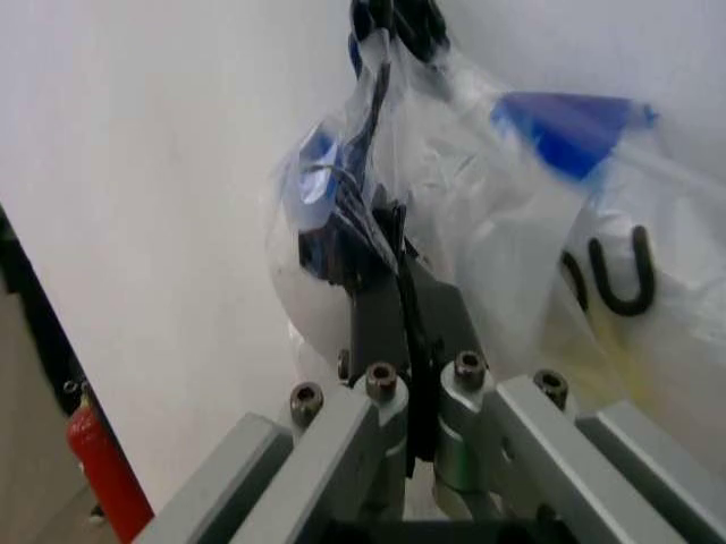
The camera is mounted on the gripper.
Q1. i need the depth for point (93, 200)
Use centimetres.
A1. 52.3 centimetres

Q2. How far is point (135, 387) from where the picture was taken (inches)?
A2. 25.0 inches

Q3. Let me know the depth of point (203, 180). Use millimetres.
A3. 409 millimetres

